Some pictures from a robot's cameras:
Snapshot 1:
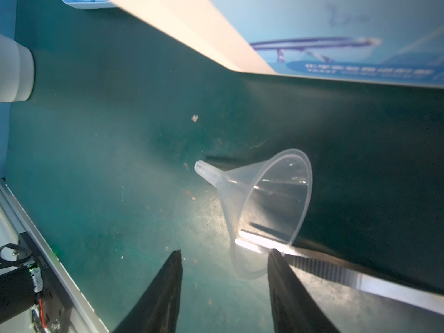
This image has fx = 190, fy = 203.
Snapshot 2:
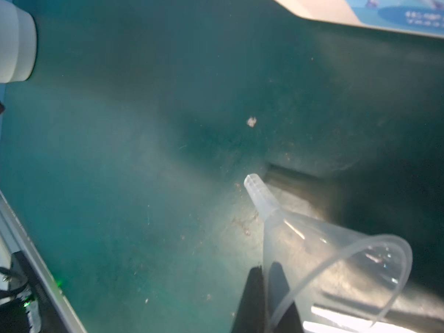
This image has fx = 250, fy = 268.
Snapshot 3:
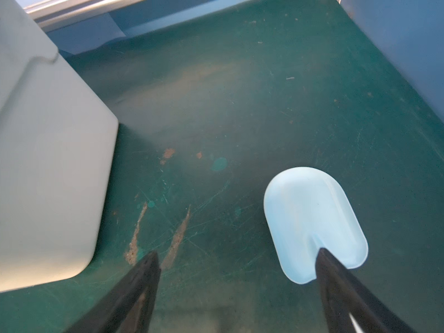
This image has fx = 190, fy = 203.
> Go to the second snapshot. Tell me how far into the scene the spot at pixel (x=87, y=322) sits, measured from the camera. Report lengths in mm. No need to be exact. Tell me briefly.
Roughly 301 millimetres.
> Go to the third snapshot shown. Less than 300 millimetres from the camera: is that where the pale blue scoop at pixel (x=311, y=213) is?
Yes
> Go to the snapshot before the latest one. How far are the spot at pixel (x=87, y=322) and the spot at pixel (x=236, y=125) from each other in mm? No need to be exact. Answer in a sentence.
My estimate is 270 millimetres.
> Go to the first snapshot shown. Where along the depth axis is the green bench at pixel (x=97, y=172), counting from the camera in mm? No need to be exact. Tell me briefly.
Looks like 230 millimetres.
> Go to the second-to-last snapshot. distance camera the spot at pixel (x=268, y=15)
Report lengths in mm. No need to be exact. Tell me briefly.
132 millimetres from the camera.
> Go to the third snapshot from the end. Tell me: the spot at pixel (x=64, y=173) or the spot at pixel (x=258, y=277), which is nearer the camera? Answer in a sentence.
The spot at pixel (x=258, y=277) sits closer.
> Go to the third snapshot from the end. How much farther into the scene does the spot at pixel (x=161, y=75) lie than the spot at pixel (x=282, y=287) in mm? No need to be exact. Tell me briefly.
Roughly 91 millimetres.
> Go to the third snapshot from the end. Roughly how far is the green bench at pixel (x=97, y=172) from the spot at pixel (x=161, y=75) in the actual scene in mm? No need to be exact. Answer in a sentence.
They're about 145 millimetres apart.
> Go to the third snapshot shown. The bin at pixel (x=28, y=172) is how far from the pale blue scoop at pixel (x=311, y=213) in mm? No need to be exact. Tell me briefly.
Just about 230 millimetres.
